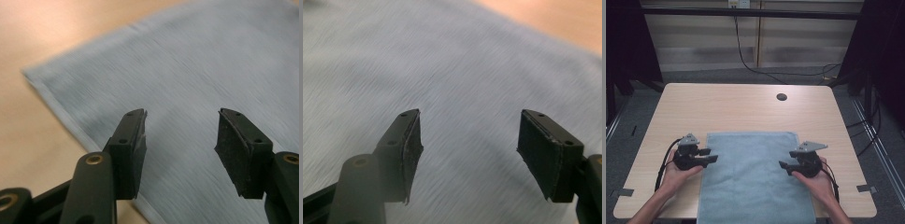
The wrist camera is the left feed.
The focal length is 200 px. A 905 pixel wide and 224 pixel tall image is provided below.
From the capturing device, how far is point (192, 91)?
0.575ft

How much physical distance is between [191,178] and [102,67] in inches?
4.61

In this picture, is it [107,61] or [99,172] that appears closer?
[99,172]

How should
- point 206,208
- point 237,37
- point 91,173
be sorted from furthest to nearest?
point 237,37
point 206,208
point 91,173

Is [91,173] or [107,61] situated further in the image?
[107,61]

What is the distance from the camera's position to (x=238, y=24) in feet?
0.82

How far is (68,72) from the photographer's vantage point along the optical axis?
17.2 centimetres

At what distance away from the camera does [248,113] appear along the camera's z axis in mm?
173

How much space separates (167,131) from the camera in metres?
0.15

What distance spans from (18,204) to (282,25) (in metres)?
0.34

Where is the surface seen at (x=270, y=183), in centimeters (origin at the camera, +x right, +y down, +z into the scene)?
(4.2, 2.5, 6.8)

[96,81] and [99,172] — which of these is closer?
[99,172]

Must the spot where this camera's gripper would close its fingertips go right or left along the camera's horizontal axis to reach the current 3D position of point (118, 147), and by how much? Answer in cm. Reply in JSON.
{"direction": "left", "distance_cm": 2.8}

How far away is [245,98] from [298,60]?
0.12 m

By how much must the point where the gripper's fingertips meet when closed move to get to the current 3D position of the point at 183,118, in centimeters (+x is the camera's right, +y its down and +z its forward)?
(1.0, -0.2, 4.8)

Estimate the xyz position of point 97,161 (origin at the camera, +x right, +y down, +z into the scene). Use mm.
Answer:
(-17, 17, 70)

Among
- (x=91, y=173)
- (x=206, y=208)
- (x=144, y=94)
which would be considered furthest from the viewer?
(x=144, y=94)

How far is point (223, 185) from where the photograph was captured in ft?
0.45

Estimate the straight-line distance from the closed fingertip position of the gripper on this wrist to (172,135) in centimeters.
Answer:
4.1

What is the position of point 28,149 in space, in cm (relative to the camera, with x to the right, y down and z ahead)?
(-7.8, 2.4, 13.5)

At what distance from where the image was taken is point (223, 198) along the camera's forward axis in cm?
13.3

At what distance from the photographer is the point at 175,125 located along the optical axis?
157 millimetres

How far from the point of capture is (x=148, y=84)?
175 millimetres

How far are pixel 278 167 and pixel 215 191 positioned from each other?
0.08 m

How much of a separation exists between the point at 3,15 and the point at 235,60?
0.746 ft

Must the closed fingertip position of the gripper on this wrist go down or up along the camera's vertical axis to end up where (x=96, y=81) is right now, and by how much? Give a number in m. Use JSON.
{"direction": "up", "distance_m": 0.033}

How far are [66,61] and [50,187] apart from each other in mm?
103
